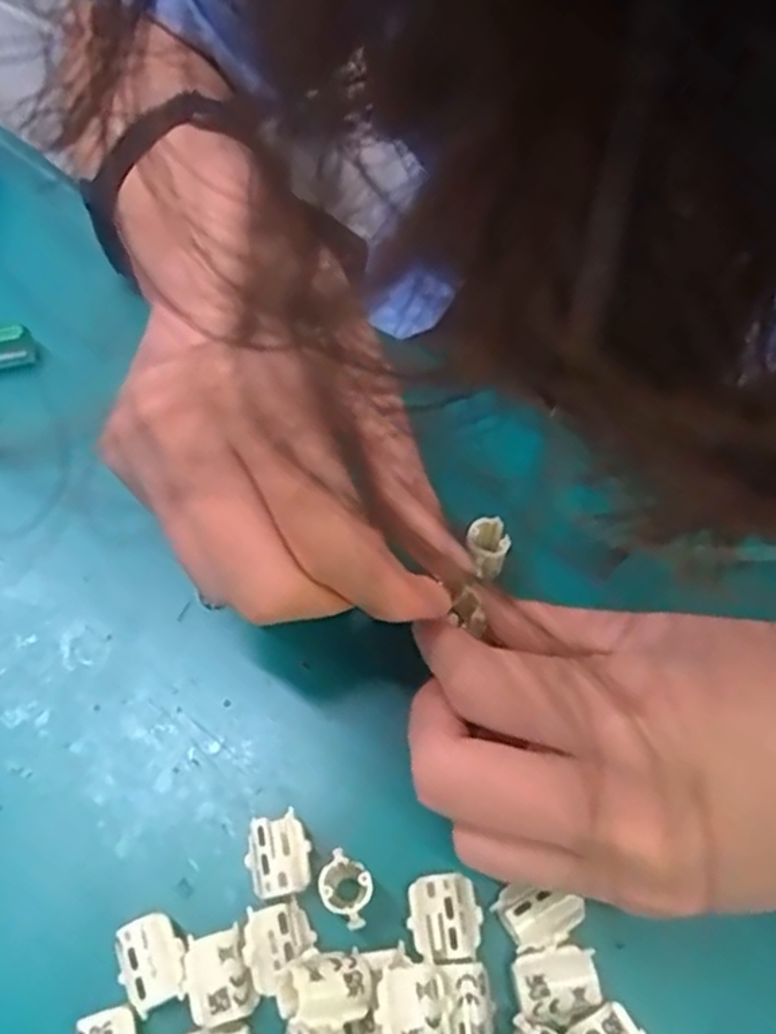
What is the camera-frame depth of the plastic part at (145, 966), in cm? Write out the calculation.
Edges: (144, 915), (144, 1020)
Real size across the view ≈ 2.9 cm
Size in the image = 1020 − 915 = 105 px
Focal length ≈ 830 px
Depth = focal length × real size / size in the image = 830 × 2.9 / 105 = 22.9 cm
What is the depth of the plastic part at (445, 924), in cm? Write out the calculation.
Edges: (445, 873), (445, 963)
Real size across the view ≈ 2.5 cm
Size in the image = 963 − 873 = 90 px
Depth = focal length × real size / size in the image = 830 × 2.5 / 90 = 23.1 cm
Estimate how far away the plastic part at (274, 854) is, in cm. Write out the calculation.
Edges: (289, 808), (289, 895)
Real size across the view ≈ 2.5 cm
Size in the image = 895 − 808 = 87 px
Depth = focal length × real size / size in the image = 830 × 2.5 / 87 = 23.9 cm
